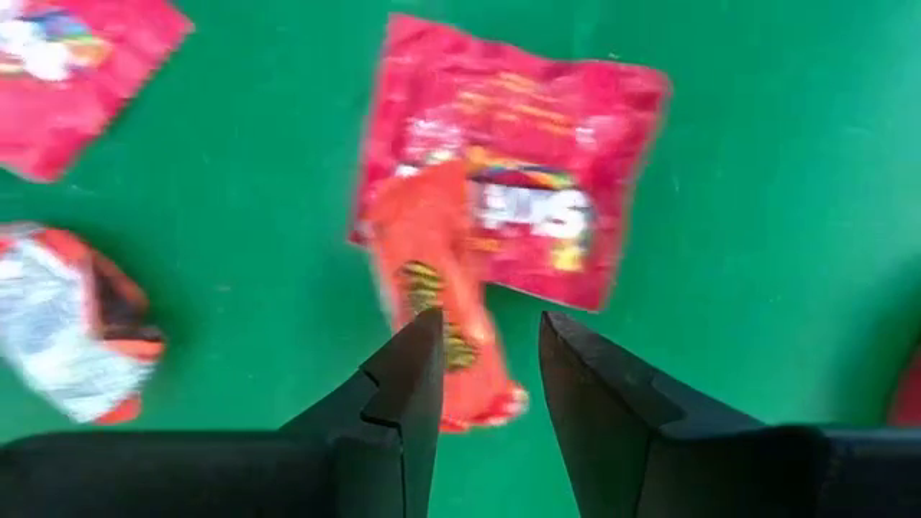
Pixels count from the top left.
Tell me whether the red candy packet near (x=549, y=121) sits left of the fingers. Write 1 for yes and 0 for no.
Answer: 0
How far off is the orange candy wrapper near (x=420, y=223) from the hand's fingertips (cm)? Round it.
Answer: 4 cm
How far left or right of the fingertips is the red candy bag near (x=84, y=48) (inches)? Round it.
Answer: 5 in left
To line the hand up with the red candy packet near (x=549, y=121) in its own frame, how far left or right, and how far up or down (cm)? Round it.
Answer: 2 cm right, 5 cm up
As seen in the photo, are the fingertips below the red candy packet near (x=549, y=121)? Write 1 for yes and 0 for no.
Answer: 1
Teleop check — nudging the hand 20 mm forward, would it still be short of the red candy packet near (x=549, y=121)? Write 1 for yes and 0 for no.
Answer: 1
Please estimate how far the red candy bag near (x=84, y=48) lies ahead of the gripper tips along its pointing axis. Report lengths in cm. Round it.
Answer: 6 cm
